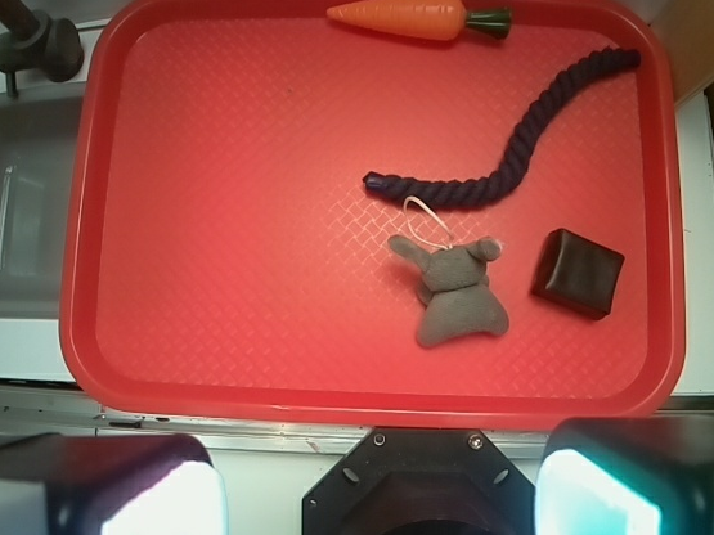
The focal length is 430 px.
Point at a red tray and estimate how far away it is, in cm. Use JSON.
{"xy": [236, 287], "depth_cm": 28.9}
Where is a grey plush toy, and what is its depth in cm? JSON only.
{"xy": [456, 295], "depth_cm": 26.1}
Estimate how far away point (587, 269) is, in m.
0.268
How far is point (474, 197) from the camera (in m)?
0.281
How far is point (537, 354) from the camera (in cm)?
28.2
